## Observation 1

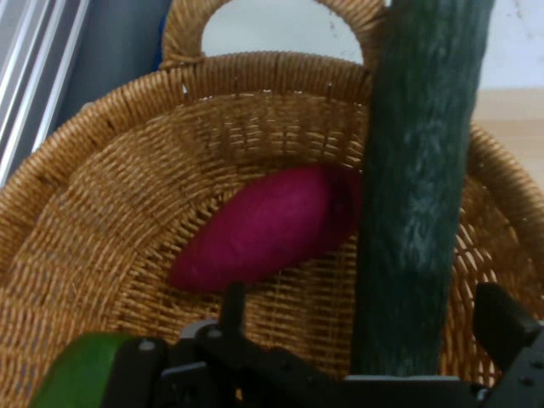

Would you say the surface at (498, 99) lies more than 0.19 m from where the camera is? Yes
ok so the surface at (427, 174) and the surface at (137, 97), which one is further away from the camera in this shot The surface at (137, 97)
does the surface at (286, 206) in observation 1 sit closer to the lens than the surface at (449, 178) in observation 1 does No
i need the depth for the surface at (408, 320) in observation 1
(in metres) Approximately 0.189 m
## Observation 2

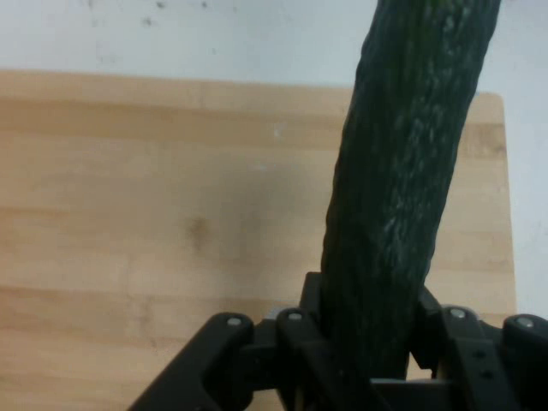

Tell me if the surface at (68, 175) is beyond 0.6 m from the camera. No
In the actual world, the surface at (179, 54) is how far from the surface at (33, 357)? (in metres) Approximately 0.213 m
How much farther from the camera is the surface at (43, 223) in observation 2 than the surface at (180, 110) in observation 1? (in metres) 0.050 m
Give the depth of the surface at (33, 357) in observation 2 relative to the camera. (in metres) Approximately 0.292 m
